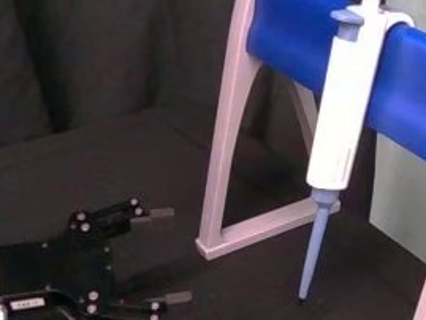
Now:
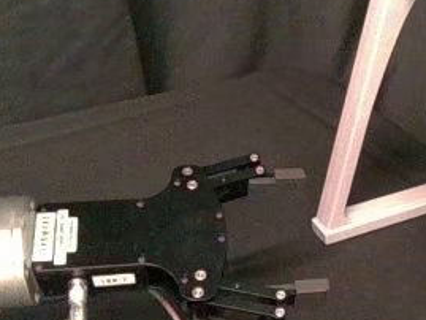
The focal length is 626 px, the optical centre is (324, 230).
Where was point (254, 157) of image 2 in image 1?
[133, 201]
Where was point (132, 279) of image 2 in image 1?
[41, 302]
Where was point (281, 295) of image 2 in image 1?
[155, 306]
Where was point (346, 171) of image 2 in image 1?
[217, 202]
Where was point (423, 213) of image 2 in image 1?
[286, 229]
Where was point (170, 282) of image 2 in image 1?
[70, 303]
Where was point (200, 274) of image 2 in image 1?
[93, 295]
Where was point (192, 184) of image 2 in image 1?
[85, 226]
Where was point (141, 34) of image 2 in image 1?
[45, 80]
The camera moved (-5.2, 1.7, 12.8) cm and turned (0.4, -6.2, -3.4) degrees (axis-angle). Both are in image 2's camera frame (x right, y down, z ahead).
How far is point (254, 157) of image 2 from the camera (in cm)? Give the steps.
Same point in image 1: (133, 201)
Lens distortion: small
Corrected for the turn = (133, 201) rotated by (-0.4, 6.2, 3.4) degrees = (207, 197)
Shift in x = 207 - 254 = -47 px
Pixels from centre = 207 - 324 = -117 px
Depth = (focal length * move right - pixels from centre * move ahead) / shift = (626 * (-5.2) - (-117) * 12.8) / (-47) = (-3255.2 - (-1497.6)) / (-47) = -1757.6 / (-47) = 37.4 cm
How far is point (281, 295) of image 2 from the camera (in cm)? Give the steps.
Same point in image 1: (155, 306)
Lens distortion: small
Corrected for the turn = (155, 306) rotated by (-0.4, 6.2, 3.4) degrees = (222, 301)
Shift in x = 222 - 281 = -59 px
Pixels from centre = 222 - 324 = -102 px
Depth = (focal length * move right - pixels from centre * move ahead) / shift = (626 * (-5.2) - (-102) * 12.8) / (-59) = (-3255.2 - (-1305.6)) / (-59) = -1949.6 / (-59) = 33.0 cm
